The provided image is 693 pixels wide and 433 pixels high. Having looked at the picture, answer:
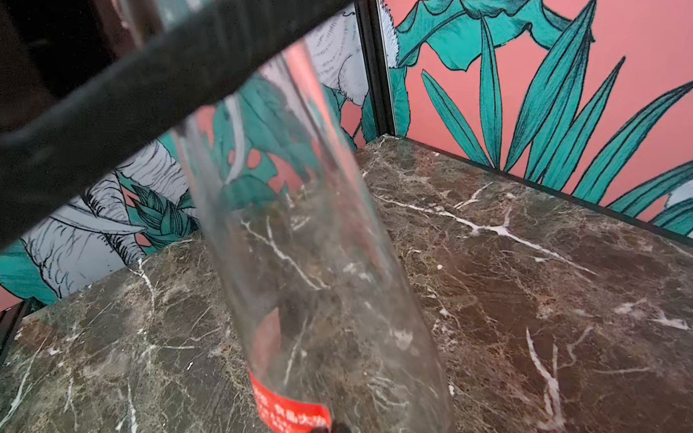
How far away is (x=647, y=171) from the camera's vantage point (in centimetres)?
37.5

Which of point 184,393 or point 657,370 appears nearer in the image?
point 657,370

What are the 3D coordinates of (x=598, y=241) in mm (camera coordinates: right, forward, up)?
(249, 354, -25)

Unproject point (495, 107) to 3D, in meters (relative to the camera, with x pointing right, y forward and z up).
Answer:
(0.206, 0.505, 0.139)

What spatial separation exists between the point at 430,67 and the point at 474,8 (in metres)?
0.116

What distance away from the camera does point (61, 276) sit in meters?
0.539

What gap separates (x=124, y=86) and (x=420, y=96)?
0.637 metres

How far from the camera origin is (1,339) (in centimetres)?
45.3

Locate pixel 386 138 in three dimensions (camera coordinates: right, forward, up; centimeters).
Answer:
(7.6, 68.7, 13.9)

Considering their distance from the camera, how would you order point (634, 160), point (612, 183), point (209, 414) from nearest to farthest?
point (209, 414) → point (634, 160) → point (612, 183)

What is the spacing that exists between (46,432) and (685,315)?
0.588 metres

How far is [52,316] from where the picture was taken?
469 millimetres

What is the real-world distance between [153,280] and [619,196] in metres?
0.614

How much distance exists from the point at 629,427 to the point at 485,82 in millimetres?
412

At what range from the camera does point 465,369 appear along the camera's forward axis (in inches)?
10.86

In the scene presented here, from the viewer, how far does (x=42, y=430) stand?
31.2cm

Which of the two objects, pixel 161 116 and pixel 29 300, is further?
pixel 29 300

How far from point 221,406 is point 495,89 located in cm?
49.8

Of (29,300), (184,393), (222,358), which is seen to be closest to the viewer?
(184,393)

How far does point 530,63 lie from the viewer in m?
0.440

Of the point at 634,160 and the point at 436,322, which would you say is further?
the point at 634,160

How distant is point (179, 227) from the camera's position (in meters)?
0.609

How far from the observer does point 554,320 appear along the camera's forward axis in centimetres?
29.4
